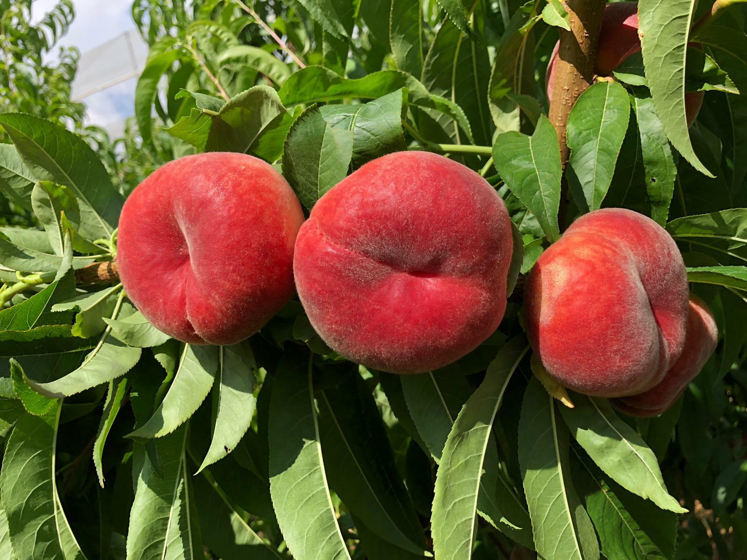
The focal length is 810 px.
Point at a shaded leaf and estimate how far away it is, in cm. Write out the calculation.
Location: (231, 401)
Edges: (220, 459), (242, 343)
Apparent span = √((242 − 220)² + (459 − 343)²) = 118 px
True span ≈ 4.5 cm
Depth = focal length × true span / apparent span = 810 × 4.5 / 118 = 30.9 cm
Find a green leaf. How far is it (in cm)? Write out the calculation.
Location: (365, 465)
Edges: (332, 388), (405, 549)
Apparent span = √((405 − 332)² + (549 − 388)²) = 177 px
True span ≈ 7.5 cm
Depth = focal length × true span / apparent span = 810 × 7.5 / 177 = 34.3 cm
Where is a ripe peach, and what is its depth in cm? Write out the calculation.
Location: (405, 262)
Edges: (337, 350), (476, 174)
Apparent span = √((476 − 337)² + (350 − 174)²) = 224 px
True span ≈ 7.3 cm
Depth = focal length × true span / apparent span = 810 × 7.3 / 224 = 26.4 cm
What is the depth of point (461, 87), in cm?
39.4
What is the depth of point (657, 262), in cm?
28.0
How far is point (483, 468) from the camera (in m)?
0.292
